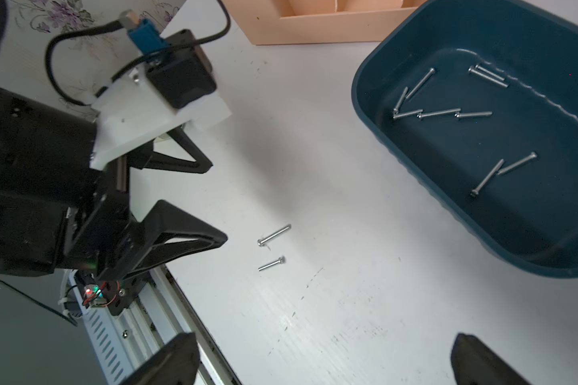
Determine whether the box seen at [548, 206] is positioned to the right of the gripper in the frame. yep
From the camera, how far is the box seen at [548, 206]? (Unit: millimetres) about 239 millimeters
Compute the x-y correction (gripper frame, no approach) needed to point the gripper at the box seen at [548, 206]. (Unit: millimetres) 203 millimeters to the right, 27 millimeters down
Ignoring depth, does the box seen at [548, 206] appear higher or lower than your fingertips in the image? higher
